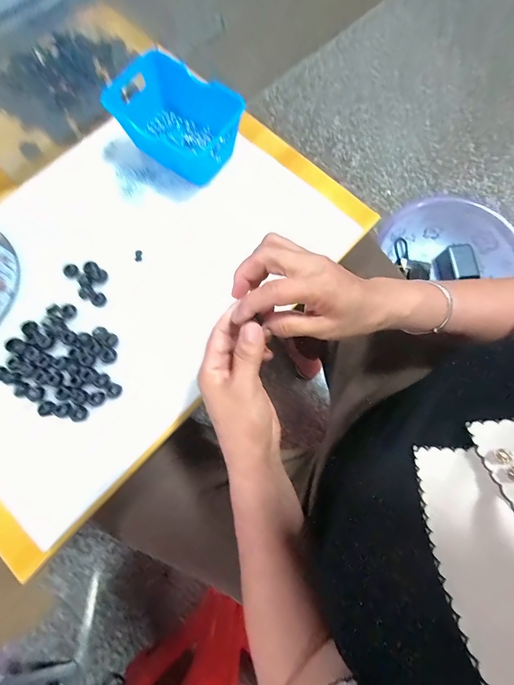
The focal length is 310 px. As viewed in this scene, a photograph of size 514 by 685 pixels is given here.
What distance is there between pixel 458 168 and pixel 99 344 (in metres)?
1.20

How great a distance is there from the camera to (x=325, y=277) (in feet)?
0.79

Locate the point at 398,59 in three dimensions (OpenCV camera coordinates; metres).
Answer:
(0.481, -0.963, 1.067)

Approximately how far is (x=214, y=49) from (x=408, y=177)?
1.06m

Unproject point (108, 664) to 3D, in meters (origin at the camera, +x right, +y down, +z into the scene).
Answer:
(-0.354, 0.771, 0.751)

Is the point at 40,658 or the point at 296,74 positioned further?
the point at 296,74

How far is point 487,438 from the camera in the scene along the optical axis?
0.674 feet

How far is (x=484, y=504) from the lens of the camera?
187 mm

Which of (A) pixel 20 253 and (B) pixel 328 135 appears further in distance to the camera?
(B) pixel 328 135

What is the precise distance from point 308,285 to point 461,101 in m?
1.32

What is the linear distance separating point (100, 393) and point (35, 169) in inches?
13.62

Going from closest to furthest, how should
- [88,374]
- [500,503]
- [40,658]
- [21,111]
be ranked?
[500,503] < [88,374] < [21,111] < [40,658]

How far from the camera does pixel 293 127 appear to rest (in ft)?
3.46

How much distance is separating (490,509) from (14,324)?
0.49 m

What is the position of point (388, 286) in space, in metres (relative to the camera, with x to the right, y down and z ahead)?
(0.121, -0.052, 0.289)

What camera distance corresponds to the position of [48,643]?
76.1 cm

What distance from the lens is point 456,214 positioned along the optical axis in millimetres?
653

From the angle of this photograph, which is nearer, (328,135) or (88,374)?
(88,374)

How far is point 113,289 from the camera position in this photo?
1.288ft

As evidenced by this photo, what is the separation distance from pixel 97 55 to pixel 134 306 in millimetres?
403

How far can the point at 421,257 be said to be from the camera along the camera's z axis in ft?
2.36

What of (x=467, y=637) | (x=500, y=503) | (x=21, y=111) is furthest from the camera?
(x=21, y=111)

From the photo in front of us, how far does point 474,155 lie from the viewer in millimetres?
1029
